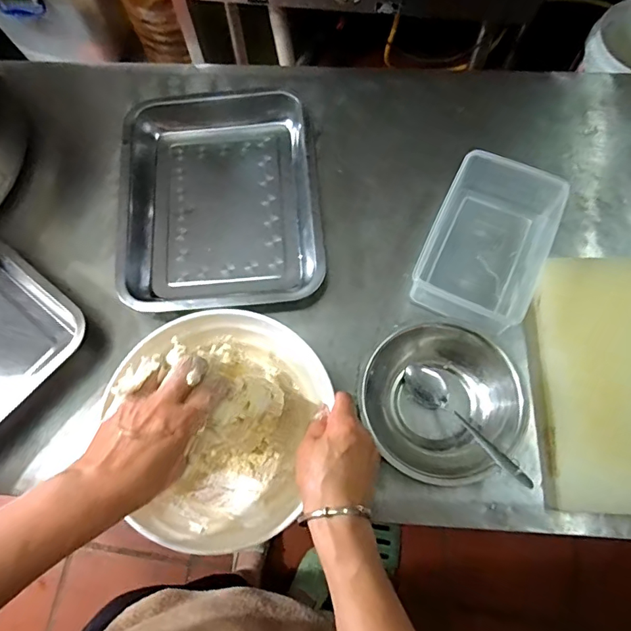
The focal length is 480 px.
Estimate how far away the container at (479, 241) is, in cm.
55.4
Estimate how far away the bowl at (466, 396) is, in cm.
50.4
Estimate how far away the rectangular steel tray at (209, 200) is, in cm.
60.0
